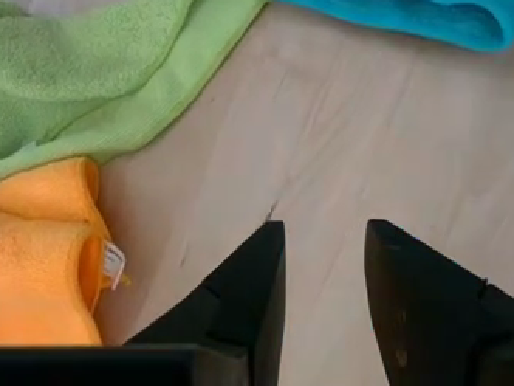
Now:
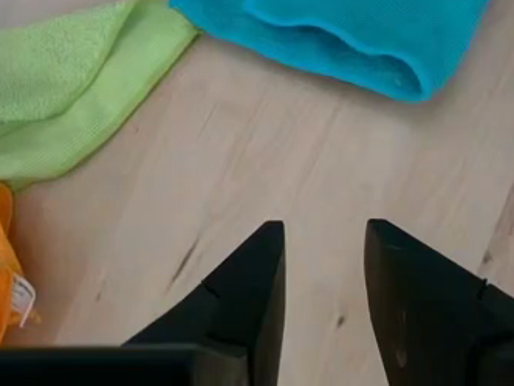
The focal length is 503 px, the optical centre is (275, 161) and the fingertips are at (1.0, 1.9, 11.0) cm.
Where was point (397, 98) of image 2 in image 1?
[477, 49]
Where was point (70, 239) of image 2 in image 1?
[154, 207]
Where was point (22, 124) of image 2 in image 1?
[104, 101]
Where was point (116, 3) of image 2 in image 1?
out of view
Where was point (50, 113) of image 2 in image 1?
[129, 89]
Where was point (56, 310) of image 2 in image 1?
[145, 274]
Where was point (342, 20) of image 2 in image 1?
out of view
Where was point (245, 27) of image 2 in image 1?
out of view
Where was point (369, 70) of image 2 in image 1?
[445, 22]
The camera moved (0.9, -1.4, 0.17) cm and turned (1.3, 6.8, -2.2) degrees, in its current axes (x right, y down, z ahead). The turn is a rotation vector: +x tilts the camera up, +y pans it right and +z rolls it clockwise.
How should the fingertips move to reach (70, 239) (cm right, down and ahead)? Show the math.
In image 1: (154, 207)
Lens distortion: small
Corrected for the turn = (154, 207) rotated by (-1.3, -6.8, 2.2) degrees = (86, 214)
Disparity in y = 214 − 239 = -25 px
Pixels from centre = 214 − 161 = 53 px
Depth = (focal length × move down − pixels from centre × move ahead) / disparity = (503 × (-1.4) − 53 × 0.17) / (-25) = (-704.2 − 9.01) / (-25) = -713.21 / (-25) = 28.5 cm
Right of the camera = (x − centre x) × depth / focal length = (70 − 275) × 28.5 / 503 = -11.6 cm
Down from the camera = (y − centre y) × depth / focal length = (239 − 161) × 28.5 / 503 = 4.4 cm
Offset = (right, down, depth) − fingertips = (-11.6, 4.4, 28.5) − (1.0, 1.9, 11.0) = (-12.6, 2.5, 17.5) cm
Between the fingers? no
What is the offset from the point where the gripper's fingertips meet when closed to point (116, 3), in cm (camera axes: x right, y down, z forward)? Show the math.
In image 1: out of view, so can't triangulate
Depth by eye ≈ 30.4 cm
Right of the camera = (x − centre x) × depth / focal length = (116 − 275) × 30.4 / 503 = -9.6 cm
Down from the camera = (y − centre y) × depth / focal length = (3 − 161) × 30.4 / 503 = -9.5 cm
Offset = (right, down, depth) − fingertips = (-9.6, -9.5, 30.4) − (1.0, 1.9, 11.0) = (-10.6, -11.4, 19.4) cm
Between the fingers? no
